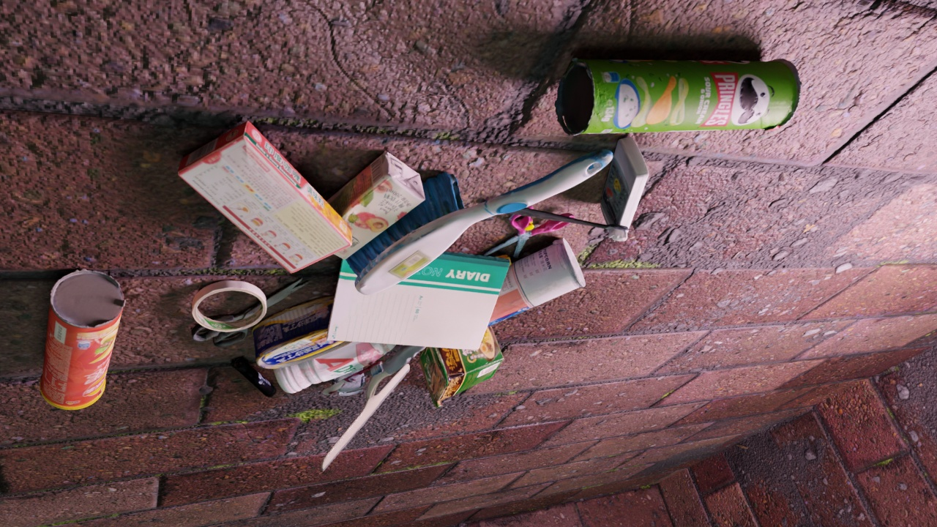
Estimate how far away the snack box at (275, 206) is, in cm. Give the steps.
Edges: (208, 142), (324, 258)
True span across the line of sight ≈ 15.4 cm
Apparent span = √((324 - 208)² + (258 - 142)²) = 164 px
Focal length ≈ 670 px
Distance = focal length · true span / apparent span = 670 · 15.4 / 164 = 62.9 cm
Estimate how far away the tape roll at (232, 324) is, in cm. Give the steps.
Edges: (191, 306), (267, 306)
True span across the line of sight ≈ 9.3 cm
Apparent span = 267 - 191 = 76 px
Distance = focal length · true span / apparent span = 670 · 9.3 / 76 = 82.0 cm
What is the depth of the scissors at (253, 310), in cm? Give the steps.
Edges: (191, 335), (306, 283)
True span across the line of sight ≈ 16.3 cm
Apparent span = √((306 - 191)² + (335 - 283)²) = 126 px
Distance = focal length · true span / apparent span = 670 · 16.3 / 126 = 86.7 cm
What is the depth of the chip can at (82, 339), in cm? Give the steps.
Edges: (91, 270), (75, 409)
True span across the line of sight ≈ 16.0 cm
Apparent span = √((91 - 75)² + (409 - 270)²) = 140 px
Distance = focal length · true span / apparent span = 670 · 16.0 / 140 = 76.6 cm
